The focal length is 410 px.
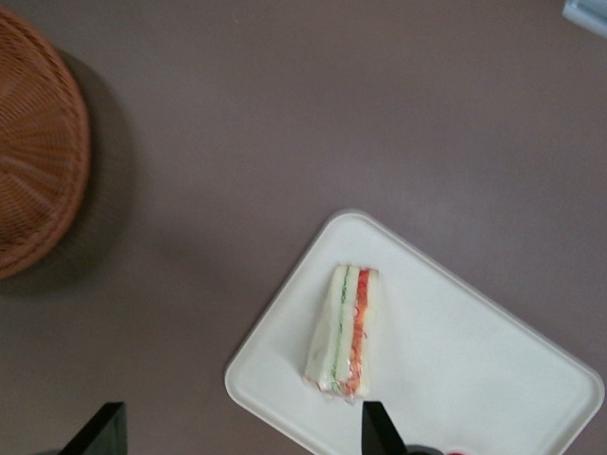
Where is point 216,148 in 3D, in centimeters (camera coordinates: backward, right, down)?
(-46.3, -9.7, -8.9)

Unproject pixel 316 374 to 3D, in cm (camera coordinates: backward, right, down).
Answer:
(-40.6, 1.3, 14.8)

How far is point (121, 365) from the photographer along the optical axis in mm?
483

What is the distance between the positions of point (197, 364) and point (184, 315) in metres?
0.06

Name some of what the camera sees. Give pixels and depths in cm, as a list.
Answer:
- round reddish-brown basket [8,152]: 45.0 cm
- beige tray [467,352]: 46.3 cm
- sandwich [347,328]: 41.2 cm

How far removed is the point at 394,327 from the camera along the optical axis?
18.31 inches

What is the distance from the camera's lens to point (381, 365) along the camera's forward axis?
0.47 meters

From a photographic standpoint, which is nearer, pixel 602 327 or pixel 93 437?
pixel 93 437

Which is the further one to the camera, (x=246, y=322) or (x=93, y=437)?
(x=246, y=322)

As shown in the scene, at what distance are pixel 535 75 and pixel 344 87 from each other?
20.6 centimetres

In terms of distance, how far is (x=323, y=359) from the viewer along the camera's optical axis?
40.2 centimetres

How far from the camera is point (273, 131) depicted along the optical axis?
0.46m

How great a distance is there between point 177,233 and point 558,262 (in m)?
0.43

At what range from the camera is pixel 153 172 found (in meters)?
0.47

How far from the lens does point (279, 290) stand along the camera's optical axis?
470 mm

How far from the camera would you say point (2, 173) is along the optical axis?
0.45m

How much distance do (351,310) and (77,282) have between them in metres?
0.32
